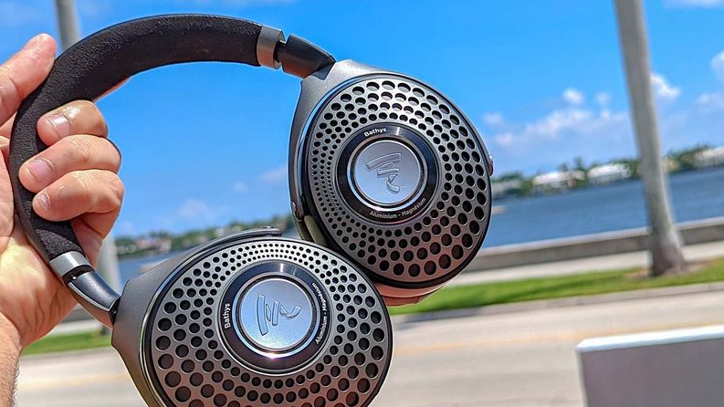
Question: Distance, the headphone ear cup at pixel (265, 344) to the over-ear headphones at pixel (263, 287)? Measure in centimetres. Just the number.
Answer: 2.2

